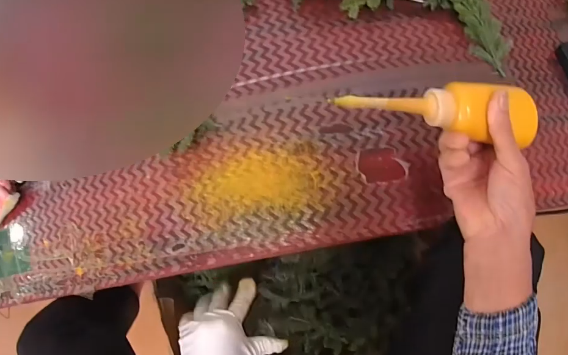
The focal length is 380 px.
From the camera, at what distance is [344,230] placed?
39.7 centimetres

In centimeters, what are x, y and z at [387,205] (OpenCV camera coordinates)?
(11.2, 2.7, 39.8)

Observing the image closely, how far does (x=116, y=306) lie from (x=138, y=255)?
5.14 inches

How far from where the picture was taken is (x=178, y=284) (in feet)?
2.161

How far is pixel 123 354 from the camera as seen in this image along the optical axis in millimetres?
430

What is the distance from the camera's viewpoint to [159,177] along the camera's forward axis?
42.9 cm

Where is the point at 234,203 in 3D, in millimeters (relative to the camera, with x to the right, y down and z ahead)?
(-55, 29, 413)

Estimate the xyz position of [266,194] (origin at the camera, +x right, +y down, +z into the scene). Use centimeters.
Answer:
(-2.0, 1.9, 41.3)

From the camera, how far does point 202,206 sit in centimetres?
41.6

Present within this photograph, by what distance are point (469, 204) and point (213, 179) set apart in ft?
0.892

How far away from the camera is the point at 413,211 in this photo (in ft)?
1.293

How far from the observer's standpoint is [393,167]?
1.324 ft

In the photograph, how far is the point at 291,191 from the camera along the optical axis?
0.410 m

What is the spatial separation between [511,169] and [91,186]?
0.457 metres

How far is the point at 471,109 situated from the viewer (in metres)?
0.265
